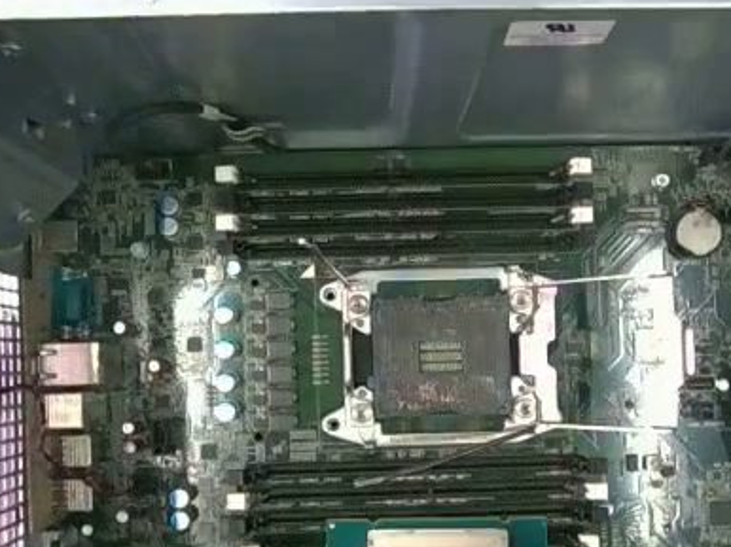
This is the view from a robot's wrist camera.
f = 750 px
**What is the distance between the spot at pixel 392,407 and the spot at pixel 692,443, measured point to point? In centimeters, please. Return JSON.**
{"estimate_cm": 13.2}

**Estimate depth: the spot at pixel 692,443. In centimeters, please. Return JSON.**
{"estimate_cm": 31.7}

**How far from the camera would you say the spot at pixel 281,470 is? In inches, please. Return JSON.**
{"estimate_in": 12.4}

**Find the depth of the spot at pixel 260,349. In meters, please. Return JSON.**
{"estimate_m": 0.323}

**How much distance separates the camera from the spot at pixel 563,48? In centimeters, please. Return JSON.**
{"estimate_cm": 23.2}

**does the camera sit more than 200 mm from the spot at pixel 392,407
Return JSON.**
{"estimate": true}

